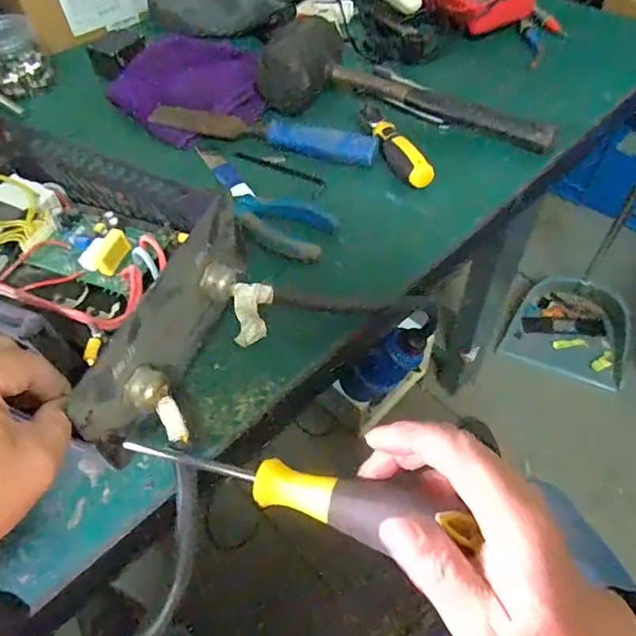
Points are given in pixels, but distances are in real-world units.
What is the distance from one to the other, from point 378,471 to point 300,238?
23.6 centimetres

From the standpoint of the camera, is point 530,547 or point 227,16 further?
point 227,16

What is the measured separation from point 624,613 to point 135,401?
0.27m

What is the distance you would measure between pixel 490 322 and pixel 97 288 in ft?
3.73

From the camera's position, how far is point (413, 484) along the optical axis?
0.865ft

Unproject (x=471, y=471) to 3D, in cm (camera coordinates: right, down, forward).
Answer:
(6.3, 6.3, 21.6)

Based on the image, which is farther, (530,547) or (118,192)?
(118,192)

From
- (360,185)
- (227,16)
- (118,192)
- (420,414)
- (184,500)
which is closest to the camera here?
(184,500)

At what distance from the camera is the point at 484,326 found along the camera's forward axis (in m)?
1.33

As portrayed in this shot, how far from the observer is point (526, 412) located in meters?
1.36

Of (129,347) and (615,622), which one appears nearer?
(615,622)

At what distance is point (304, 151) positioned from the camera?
499 mm

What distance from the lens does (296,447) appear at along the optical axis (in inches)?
45.05

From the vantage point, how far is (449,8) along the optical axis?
62.1 centimetres

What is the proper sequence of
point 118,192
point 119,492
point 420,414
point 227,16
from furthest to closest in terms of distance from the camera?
point 420,414 → point 227,16 → point 118,192 → point 119,492

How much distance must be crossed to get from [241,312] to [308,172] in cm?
19.8

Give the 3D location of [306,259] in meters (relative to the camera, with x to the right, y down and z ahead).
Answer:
(-0.009, -0.048, 0.433)

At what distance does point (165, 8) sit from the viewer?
64.3 centimetres

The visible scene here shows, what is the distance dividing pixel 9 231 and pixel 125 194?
83 mm

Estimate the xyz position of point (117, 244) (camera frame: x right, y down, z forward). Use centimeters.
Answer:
(-13.3, -4.9, 35.1)

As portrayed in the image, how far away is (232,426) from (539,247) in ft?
5.26

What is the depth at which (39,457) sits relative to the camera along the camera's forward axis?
22.6 centimetres

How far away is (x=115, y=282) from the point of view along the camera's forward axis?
34.9cm
